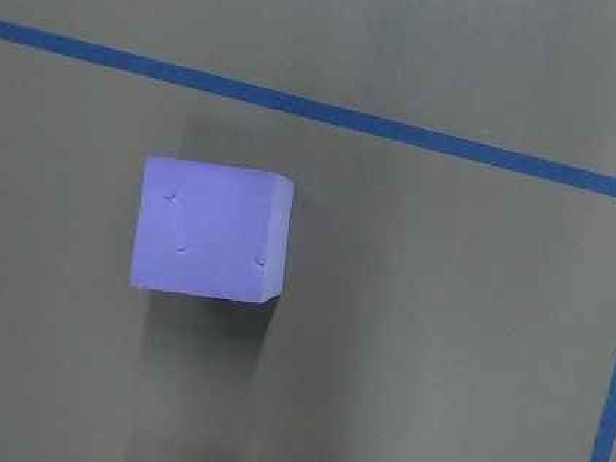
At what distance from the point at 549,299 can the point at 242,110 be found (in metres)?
0.194

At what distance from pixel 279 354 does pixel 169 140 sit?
131mm

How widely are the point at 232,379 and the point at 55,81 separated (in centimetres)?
19.0

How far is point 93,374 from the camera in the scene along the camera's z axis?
38.0cm

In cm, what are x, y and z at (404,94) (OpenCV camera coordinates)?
(5.2, -7.4, 36.2)

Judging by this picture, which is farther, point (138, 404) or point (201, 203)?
point (138, 404)

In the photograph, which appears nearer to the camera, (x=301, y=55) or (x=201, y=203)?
(x=201, y=203)

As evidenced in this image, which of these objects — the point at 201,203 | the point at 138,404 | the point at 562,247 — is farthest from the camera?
the point at 138,404

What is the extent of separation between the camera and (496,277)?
35.7 cm

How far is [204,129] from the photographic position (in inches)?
14.72

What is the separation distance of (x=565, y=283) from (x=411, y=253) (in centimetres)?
8.4

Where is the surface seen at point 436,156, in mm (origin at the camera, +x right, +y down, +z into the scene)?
(69, -40, 360)

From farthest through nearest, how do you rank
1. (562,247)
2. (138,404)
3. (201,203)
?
(138,404)
(562,247)
(201,203)

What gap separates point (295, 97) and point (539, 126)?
0.132 m

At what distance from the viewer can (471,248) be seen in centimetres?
35.8

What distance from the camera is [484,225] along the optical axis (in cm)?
35.7

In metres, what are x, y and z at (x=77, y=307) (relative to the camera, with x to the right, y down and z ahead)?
(-0.126, 0.042, 0.381)

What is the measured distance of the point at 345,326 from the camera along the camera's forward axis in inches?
14.38

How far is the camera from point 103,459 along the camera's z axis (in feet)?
1.245

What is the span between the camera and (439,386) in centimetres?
36.0

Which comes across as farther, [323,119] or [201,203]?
[323,119]

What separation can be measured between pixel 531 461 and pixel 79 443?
245mm

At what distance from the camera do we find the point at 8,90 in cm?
38.6
